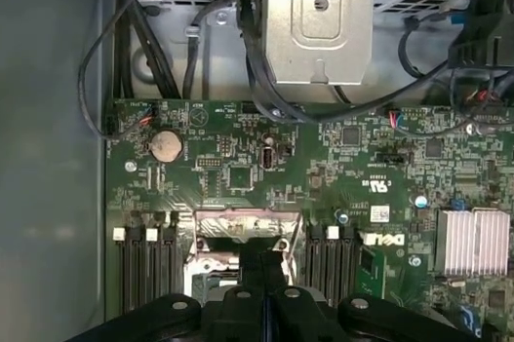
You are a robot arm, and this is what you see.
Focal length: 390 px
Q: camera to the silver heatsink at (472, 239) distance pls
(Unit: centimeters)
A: 25.8cm.
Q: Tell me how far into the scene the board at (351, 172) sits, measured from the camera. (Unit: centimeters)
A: 26.1cm.
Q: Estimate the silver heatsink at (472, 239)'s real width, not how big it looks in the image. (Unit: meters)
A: 0.047m.
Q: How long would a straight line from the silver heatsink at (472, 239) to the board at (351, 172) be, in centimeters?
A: 9.2cm.
